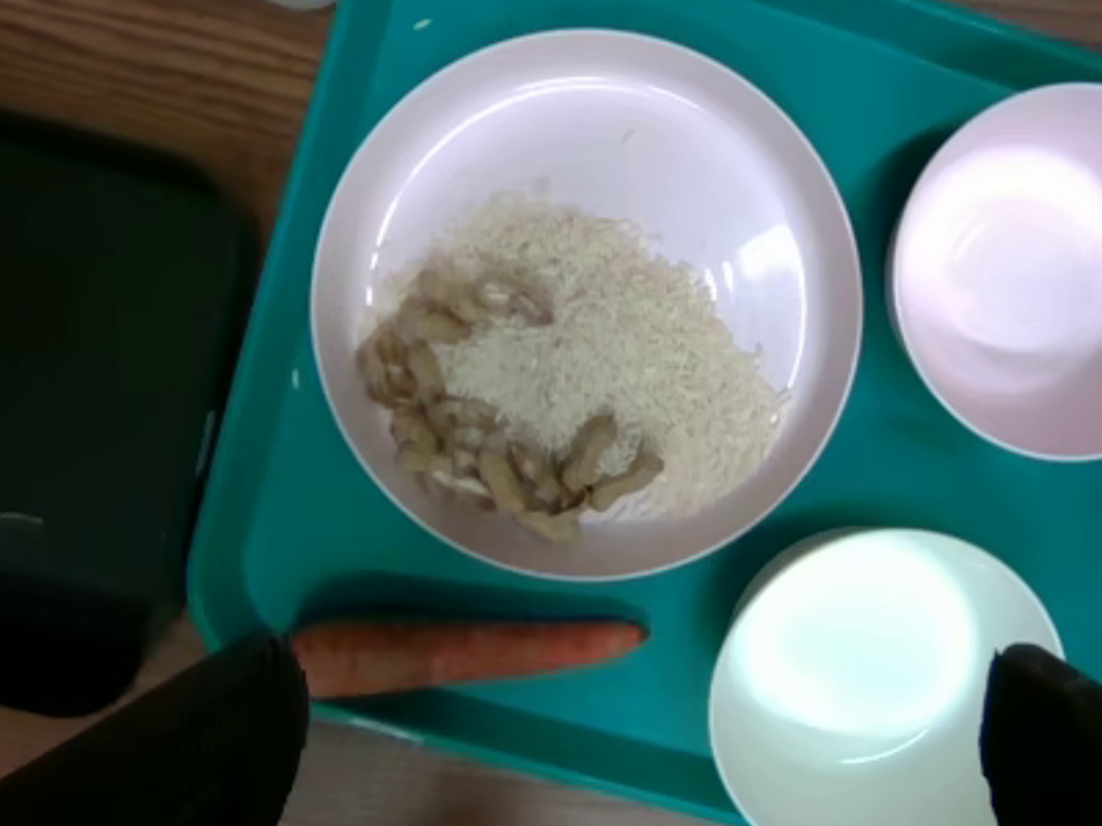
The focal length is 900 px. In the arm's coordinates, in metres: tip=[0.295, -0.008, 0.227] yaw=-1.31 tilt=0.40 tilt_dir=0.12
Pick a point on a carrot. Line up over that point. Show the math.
Carrot: at (365, 659)
Where the gripper would land: (607, 428)
Offset right in the image ≈ -0.081 m
Offset up in the image ≈ -0.078 m
Image right, in the arm's axes = (cos(yaw), sin(yaw)) = (cos(-1.31), sin(-1.31)) = (0.258, -0.966)
Image up, in the arm's axes = (-sin(yaw), cos(yaw)) = (0.966, 0.258)
Move = offset right × image right + offset up × image up = -0.081 × (0.258, -0.966) + (-0.078) × (0.966, 0.258) = (-0.096, 0.058) m
Target = tip + move = (0.295, -0.008) + (-0.096, 0.058) = (0.199, 0.050) m
Length of the move = √((-0.096)² + 0.058²) = 0.112 m
Lined up before moving (within 0.02 m)? 0.112 ≥ 0.02, so no
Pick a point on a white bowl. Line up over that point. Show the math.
White bowl: at (1075, 235)
Where the gripper would land: (607, 428)
Offset right in the image ≈ 0.170 m
Offset up in the image ≈ 0.070 m
Image right, in the arm's axes = (cos(yaw), sin(yaw)) = (cos(-1.31), sin(-1.31)) = (0.258, -0.966)
Image up, in the arm's axes = (-sin(yaw), cos(yaw)) = (0.966, 0.258)
Move = offset right × image right + offset up × image up = 0.170 × (0.258, -0.966) + 0.070 × (0.966, 0.258) = (0.111, -0.146) m
Target = tip + move = (0.295, -0.008) + (0.111, -0.146) = (0.406, -0.154) m
Length of the move = √(0.111² + (-0.146)²) = 0.183 m
Lined up before moving (within 0.02 m)? 0.183 ≥ 0.02, so no
